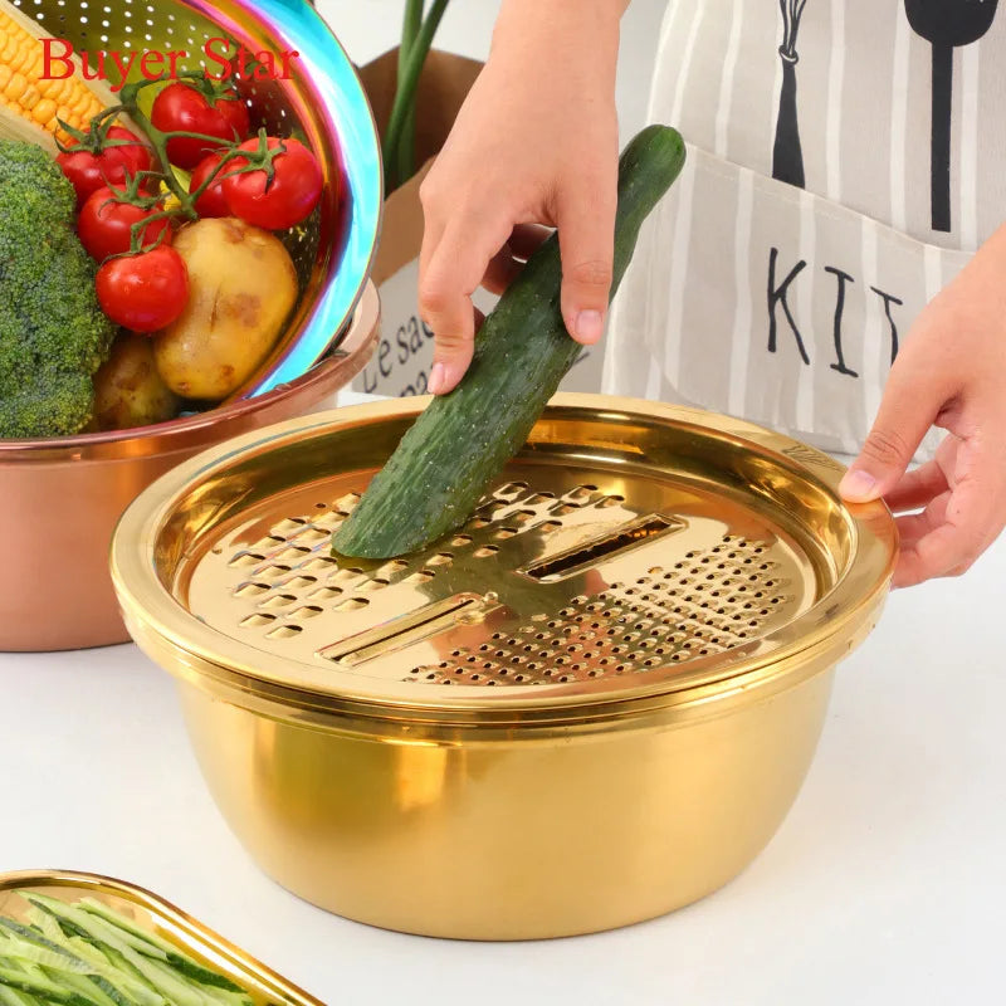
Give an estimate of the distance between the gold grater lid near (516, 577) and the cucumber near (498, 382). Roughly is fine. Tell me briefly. That's roughly 3 in.
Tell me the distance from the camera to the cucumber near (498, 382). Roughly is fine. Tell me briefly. Approximately 30 in.
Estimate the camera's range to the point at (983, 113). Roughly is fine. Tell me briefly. It's 39 in away.
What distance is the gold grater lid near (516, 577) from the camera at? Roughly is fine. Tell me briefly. 28 in, roughly.
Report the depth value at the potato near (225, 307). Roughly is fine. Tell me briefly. Somewhere near 32 in.
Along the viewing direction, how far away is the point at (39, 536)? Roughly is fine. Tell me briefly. The point at (39, 536) sits about 30 in away.
